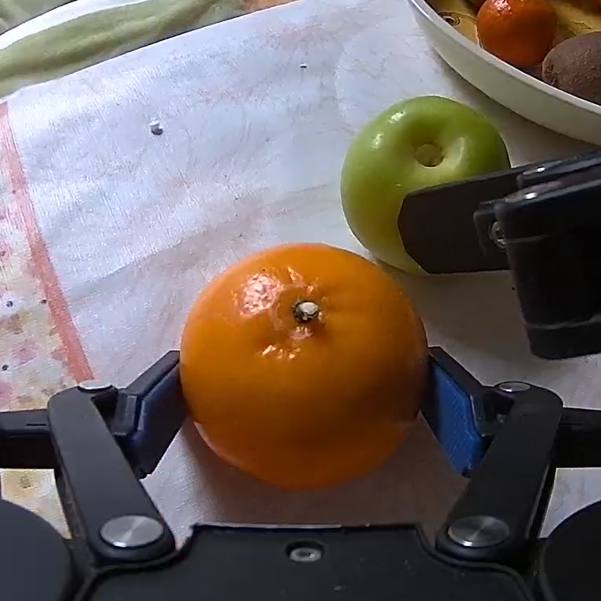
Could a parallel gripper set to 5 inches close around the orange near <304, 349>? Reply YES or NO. YES
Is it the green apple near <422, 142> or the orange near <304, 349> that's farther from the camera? green apple
